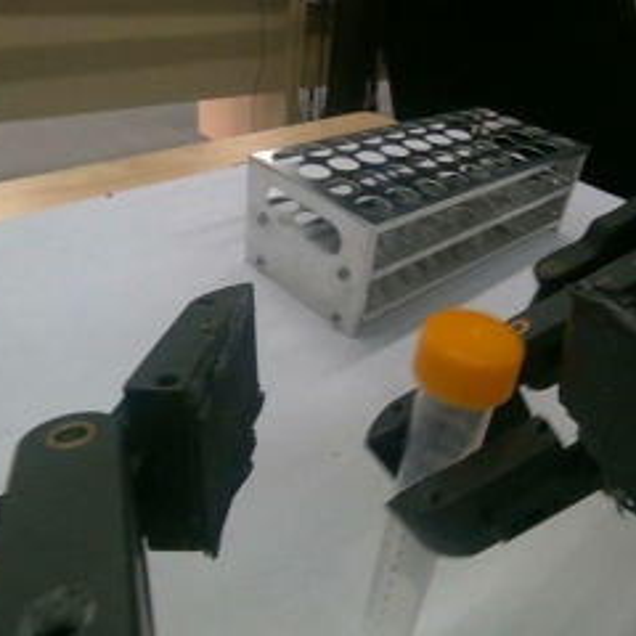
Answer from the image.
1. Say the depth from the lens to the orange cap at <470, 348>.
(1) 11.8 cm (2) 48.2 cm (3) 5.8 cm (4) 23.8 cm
(1)
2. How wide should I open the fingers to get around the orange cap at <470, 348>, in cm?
2.1 cm
